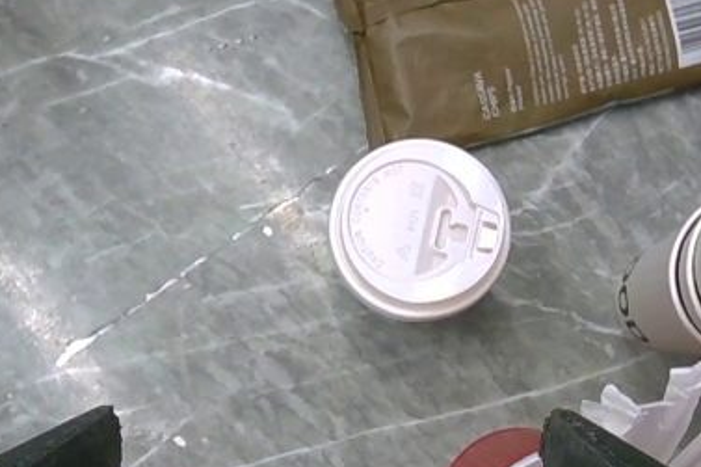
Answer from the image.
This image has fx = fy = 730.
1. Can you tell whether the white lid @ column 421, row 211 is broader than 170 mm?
No
